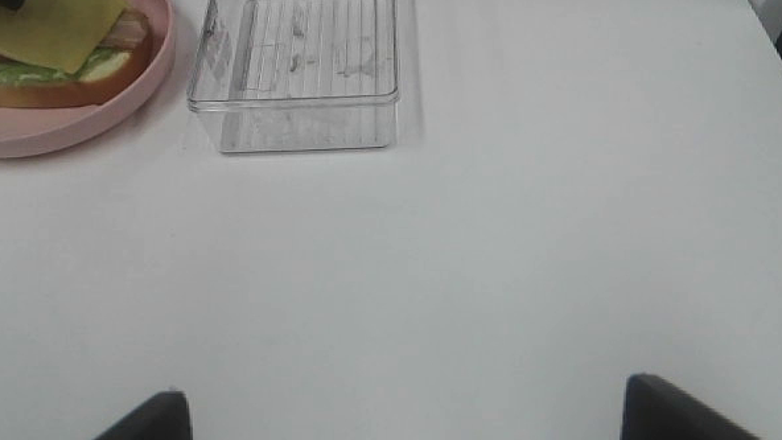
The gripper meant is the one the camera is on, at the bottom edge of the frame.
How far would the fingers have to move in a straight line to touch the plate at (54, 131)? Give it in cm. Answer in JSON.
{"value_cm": 39.0}
